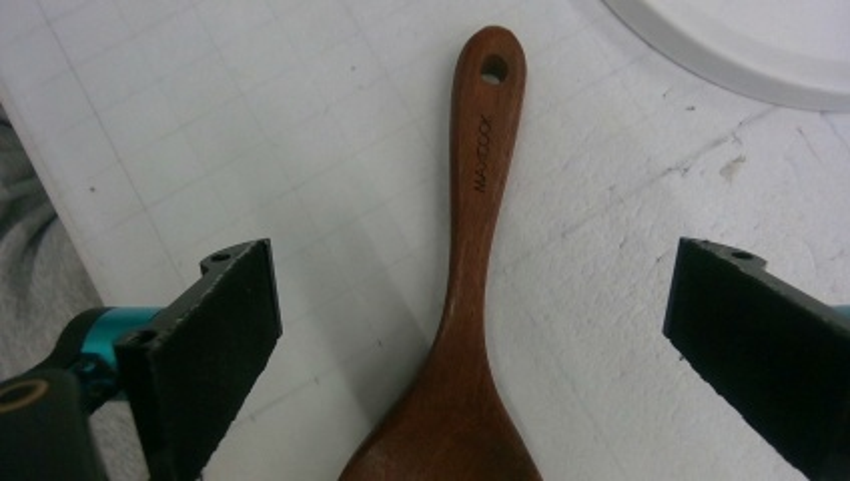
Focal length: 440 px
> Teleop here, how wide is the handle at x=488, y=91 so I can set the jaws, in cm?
roughly 1.8 cm
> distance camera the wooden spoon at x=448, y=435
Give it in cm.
roughly 12.8 cm
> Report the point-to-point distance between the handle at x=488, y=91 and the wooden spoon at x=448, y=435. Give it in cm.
roughly 10.7 cm
